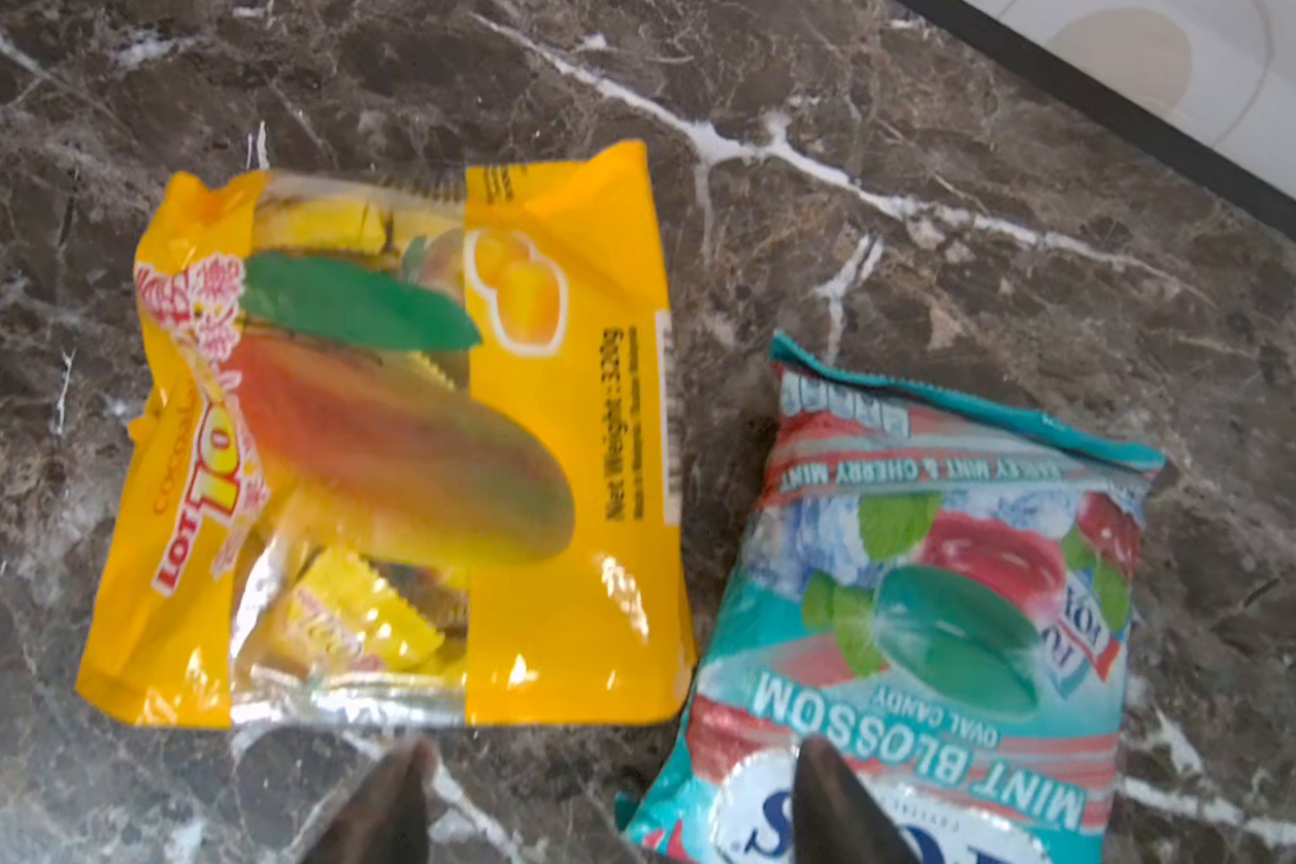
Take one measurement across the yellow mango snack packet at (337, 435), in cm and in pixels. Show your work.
Real size ≈ 13.6 cm
Edge pixels: (132, 437), (670, 432)
Size in pixels = sqrt((670 - 132)^2 + (437 - 432)^2) = 538 px
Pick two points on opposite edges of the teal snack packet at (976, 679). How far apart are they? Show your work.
Real size ≈ 11.7 cm
Edge pixels: (723, 602), (1120, 724)
Size in pixels = sqrt((1120 - 723)^2 + (724 - 602)^2) = 415 px
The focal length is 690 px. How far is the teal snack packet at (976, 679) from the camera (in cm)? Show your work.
Distance from the camera = focal length * real size / size in pixels = 690 * 11.7 / 415 = 19.5 cm
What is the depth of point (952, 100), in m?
0.269
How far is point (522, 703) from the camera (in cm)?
15.2
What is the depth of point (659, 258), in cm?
17.7
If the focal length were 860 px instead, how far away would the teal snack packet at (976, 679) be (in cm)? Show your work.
Distance from the camera = focal length * real size / size in pixels = 860 * 11.7 / 415 = 24.2 cm
